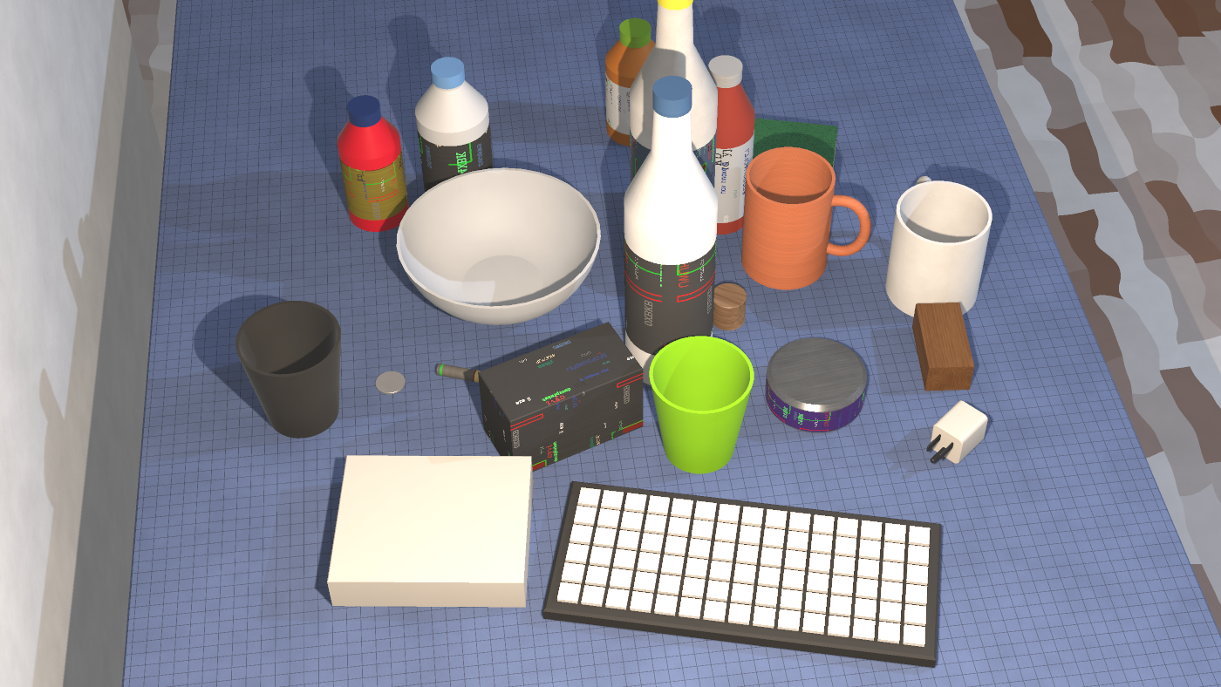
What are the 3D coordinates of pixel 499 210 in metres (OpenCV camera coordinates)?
(-0.104, -0.124, 1.659)

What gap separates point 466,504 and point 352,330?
0.839 feet

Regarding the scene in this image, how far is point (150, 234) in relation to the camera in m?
2.10

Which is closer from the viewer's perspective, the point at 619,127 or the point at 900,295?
the point at 900,295

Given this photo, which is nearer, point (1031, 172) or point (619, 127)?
point (619, 127)

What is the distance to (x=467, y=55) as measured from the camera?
186.5cm

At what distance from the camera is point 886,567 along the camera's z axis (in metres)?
1.39

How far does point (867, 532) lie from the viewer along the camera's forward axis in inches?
55.59

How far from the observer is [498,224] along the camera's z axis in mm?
1660

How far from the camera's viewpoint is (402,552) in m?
1.38

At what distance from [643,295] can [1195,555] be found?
1.04 m

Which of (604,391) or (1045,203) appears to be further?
(1045,203)

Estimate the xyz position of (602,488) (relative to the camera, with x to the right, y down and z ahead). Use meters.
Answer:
(-0.007, 0.119, 1.450)

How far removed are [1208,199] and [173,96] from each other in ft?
5.10

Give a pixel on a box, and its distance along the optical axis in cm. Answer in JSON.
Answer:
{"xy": [433, 532], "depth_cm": 139.6}

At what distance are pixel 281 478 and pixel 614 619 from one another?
31.7cm

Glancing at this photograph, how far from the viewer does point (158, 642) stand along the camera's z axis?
137.0 centimetres

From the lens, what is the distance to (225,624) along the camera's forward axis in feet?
4.53
